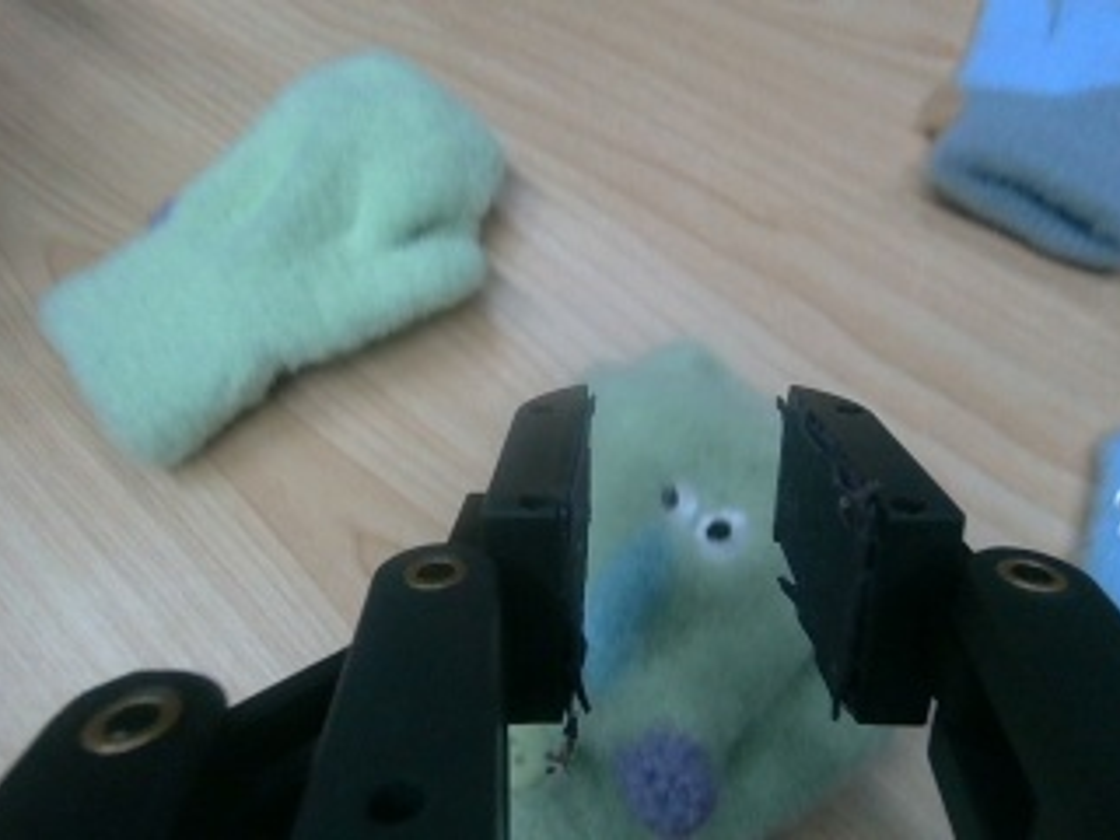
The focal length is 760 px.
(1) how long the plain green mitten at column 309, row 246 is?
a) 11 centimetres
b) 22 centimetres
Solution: a
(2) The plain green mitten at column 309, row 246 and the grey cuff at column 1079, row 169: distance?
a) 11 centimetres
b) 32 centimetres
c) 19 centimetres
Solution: c
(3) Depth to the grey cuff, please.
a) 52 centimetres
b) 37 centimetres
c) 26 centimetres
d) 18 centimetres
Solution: d
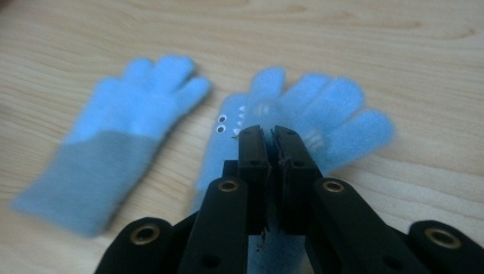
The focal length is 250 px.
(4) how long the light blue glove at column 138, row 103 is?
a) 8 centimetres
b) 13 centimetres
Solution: b
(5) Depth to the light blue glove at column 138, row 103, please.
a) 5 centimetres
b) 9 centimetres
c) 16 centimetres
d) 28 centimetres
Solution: c
